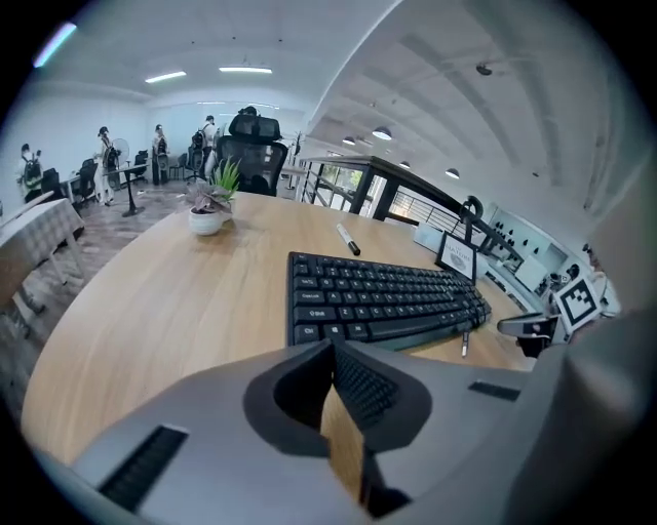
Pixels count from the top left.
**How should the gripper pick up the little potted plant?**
Grip the pot gently around its sides and keep it upright, without squeezing the leaves.

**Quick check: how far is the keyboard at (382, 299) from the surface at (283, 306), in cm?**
It comes to 11.4 cm.

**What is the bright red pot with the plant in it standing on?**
The pot is white, and it stands on the wooden desk.

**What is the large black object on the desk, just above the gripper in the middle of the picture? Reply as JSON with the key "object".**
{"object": "keyboard"}

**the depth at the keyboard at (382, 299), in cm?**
Somewhere near 17.2 cm.

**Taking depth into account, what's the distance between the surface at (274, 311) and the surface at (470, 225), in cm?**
My estimate is 98.2 cm.

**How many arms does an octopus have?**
Eight.

